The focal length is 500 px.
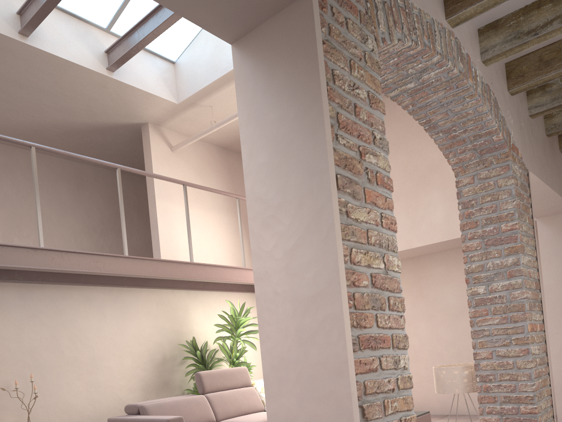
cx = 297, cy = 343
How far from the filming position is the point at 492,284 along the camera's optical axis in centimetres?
348

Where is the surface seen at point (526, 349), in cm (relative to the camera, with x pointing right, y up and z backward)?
(154, -4, -336)

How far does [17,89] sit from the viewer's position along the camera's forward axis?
5527 millimetres

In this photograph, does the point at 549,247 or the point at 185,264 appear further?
the point at 185,264

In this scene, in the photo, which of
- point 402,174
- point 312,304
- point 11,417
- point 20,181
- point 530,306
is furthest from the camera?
point 20,181

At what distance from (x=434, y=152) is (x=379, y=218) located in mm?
4829

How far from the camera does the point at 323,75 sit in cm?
165

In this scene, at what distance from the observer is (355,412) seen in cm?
162

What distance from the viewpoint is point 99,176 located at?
308 inches

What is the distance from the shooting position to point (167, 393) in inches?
248

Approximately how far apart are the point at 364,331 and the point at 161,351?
16.3ft

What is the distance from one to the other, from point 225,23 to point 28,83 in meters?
4.87

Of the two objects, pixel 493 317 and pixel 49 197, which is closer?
pixel 493 317

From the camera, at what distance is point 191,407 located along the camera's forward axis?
5.26 meters

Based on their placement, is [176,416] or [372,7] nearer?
[372,7]

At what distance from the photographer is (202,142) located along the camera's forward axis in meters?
7.26

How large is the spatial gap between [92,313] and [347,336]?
15.5ft

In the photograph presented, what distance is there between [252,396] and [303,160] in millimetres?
4499

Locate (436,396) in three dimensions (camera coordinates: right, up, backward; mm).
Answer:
(1935, -740, -6965)

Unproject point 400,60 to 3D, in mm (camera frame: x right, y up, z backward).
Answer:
(504, 1391, -2444)

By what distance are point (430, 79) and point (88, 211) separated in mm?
6315

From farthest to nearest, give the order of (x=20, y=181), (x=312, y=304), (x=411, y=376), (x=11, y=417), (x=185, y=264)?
(x=20, y=181), (x=185, y=264), (x=11, y=417), (x=411, y=376), (x=312, y=304)

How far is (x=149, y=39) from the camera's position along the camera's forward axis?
16.4 feet
